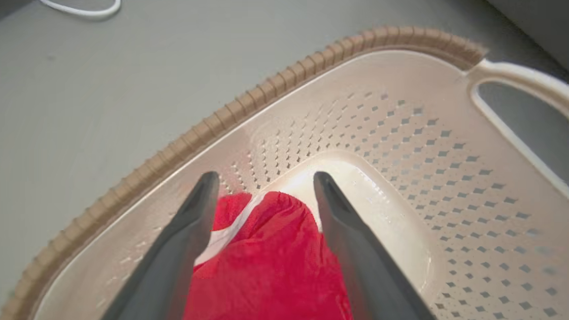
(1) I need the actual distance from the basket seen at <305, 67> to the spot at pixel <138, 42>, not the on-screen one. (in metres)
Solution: 0.285 m.
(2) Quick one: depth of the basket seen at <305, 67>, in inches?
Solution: 5.5 in.
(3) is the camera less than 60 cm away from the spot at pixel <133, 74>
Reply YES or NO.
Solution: YES.
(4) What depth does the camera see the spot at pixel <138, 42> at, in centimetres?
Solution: 31.2 cm.
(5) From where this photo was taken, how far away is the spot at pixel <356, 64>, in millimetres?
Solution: 158 mm.
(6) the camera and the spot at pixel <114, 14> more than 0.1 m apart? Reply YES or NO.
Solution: YES.
